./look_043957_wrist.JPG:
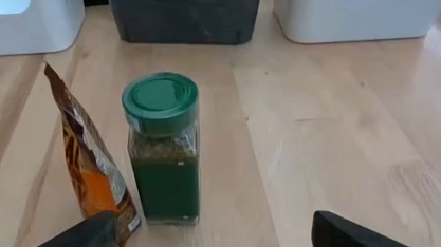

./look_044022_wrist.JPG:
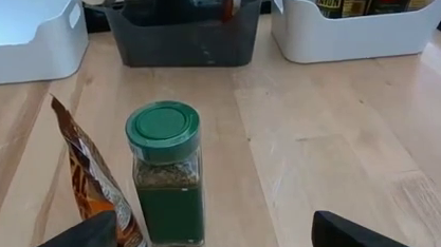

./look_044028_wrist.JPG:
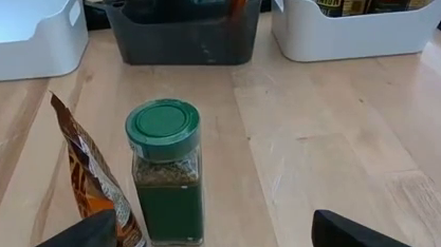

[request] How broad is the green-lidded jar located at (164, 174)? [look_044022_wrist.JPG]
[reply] 4.3 centimetres
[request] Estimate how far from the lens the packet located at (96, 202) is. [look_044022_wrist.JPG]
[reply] 19.9 centimetres
